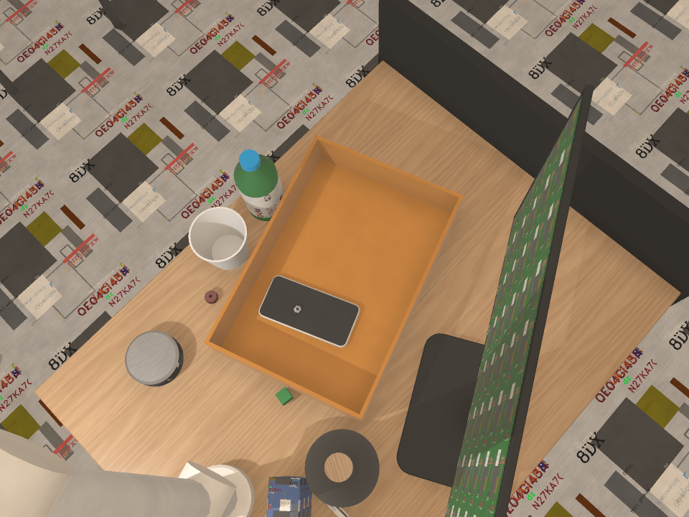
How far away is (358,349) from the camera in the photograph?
1.051 meters

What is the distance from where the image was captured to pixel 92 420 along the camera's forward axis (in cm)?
103.9

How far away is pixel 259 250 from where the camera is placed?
104.2 cm

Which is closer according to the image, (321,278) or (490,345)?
(490,345)

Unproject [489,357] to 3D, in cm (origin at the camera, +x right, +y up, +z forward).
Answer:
(18.8, -12.8, 85.8)

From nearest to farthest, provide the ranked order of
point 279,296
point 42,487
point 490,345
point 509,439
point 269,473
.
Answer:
point 42,487 < point 509,439 < point 490,345 < point 269,473 < point 279,296

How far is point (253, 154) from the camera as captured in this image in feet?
3.207

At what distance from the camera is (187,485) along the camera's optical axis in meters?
0.766

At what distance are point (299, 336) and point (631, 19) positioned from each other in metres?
1.604

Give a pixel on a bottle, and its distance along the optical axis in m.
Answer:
[258,184], 1.005 m

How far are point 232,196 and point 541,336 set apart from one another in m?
1.432

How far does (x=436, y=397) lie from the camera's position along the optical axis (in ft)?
3.335

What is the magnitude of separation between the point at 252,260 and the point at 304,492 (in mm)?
354

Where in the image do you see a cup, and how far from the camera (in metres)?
[219,238], 1.118 metres

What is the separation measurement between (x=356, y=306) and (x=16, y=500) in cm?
67.5

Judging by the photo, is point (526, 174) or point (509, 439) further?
point (526, 174)

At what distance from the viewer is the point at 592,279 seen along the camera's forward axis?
3.516 feet

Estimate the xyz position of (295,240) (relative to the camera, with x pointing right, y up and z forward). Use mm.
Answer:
(-82, 31, 1112)

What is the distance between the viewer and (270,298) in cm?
107.5
